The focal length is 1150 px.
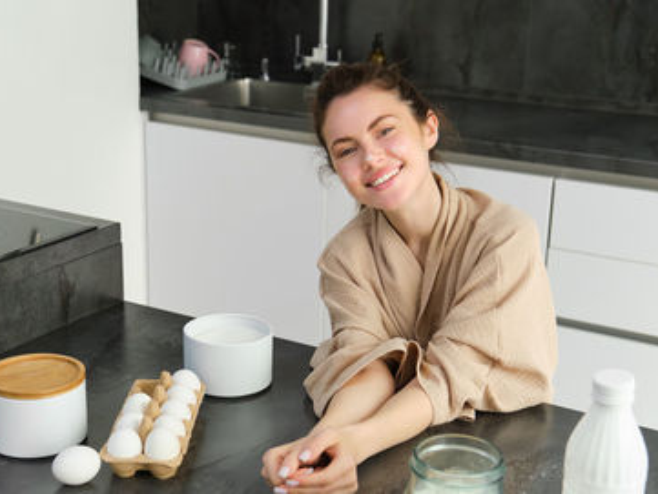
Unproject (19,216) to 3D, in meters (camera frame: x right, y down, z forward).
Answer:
(-0.46, -0.05, 1.70)

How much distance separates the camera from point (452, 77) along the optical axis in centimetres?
314

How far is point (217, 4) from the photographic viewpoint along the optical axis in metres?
3.37

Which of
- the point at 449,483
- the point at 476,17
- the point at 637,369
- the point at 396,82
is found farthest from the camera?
the point at 476,17

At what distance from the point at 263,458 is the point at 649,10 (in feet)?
6.59

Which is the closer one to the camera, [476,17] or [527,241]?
[527,241]

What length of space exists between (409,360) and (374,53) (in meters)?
1.87

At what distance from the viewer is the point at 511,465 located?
1247 mm

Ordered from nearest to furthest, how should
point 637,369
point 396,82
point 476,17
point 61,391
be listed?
point 61,391, point 396,82, point 637,369, point 476,17

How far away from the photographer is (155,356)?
1513mm

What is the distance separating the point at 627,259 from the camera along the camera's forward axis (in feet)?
8.12

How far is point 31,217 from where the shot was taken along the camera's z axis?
169cm

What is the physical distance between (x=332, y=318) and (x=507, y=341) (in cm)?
23

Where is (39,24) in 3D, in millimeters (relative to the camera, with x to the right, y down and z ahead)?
(-647, -497, 2541)

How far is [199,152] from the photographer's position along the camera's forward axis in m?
2.95

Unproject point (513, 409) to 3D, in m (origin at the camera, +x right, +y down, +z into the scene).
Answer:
(0.22, 0.19, 1.37)

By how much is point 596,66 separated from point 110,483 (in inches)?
83.0

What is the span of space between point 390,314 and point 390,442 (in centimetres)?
26

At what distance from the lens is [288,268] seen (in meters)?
2.91

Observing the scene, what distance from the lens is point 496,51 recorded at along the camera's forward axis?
3056mm

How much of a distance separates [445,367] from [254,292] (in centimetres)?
169

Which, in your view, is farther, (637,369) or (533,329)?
(637,369)

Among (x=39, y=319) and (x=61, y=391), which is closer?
(x=61, y=391)
